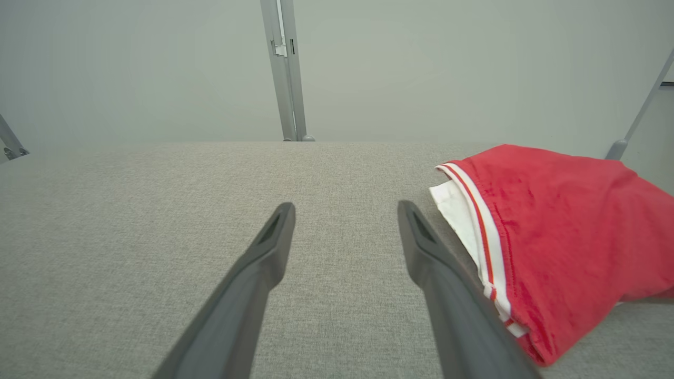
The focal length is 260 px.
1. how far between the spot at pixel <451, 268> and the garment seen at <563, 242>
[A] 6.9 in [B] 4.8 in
A
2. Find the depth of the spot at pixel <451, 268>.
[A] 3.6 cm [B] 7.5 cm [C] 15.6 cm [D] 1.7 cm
B
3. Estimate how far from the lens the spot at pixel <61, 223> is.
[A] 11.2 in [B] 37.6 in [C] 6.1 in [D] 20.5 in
A
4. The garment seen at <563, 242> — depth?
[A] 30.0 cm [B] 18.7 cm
B
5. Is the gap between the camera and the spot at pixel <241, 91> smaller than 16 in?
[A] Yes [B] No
B
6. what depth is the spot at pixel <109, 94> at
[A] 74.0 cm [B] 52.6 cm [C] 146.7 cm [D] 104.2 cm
A
